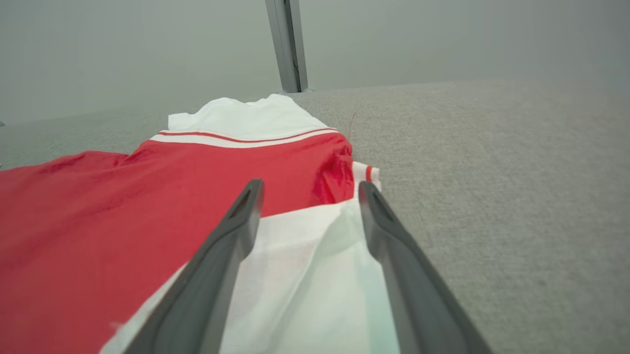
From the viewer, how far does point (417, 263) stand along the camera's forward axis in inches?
2.69

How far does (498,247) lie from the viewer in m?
0.118

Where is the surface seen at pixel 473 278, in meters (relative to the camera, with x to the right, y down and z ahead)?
(0.073, 0.048, 0.109)

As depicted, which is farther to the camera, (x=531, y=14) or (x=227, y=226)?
(x=531, y=14)

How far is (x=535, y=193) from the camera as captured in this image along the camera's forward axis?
0.141 metres

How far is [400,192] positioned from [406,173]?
20 mm

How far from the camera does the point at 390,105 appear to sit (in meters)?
0.241

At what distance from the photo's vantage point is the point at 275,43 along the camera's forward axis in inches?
20.59

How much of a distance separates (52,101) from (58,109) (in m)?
0.027

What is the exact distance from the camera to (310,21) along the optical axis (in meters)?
0.493

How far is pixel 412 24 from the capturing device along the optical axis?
1.577 ft

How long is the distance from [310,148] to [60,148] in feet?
0.950

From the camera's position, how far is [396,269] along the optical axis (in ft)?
0.228

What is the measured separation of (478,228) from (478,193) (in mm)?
28

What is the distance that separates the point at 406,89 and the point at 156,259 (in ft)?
0.924

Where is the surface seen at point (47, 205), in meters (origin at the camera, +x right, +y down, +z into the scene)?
(-0.188, 0.022, 0.160)

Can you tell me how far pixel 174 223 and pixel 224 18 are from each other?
1.669ft

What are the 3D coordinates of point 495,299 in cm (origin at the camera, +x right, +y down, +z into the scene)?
(7.9, 5.5, 10.1)

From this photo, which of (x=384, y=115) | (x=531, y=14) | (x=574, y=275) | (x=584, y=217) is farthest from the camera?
(x=531, y=14)

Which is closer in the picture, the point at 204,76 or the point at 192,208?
the point at 192,208

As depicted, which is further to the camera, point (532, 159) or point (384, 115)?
point (384, 115)

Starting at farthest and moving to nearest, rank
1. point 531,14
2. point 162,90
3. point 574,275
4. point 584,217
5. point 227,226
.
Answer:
point 162,90 → point 531,14 → point 584,217 → point 574,275 → point 227,226

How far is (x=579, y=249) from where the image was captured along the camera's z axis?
0.113m
